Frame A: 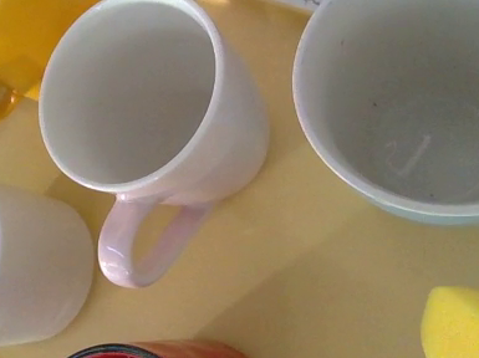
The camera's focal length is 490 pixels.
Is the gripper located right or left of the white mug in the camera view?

Right

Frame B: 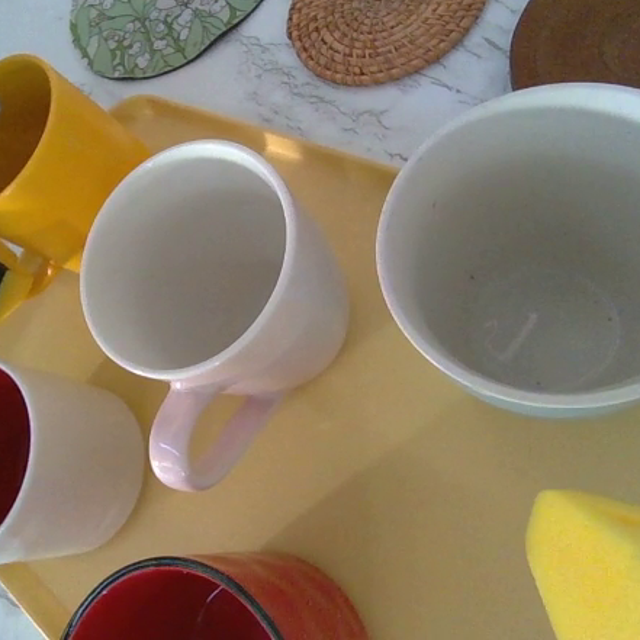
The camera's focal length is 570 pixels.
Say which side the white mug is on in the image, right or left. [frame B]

Left

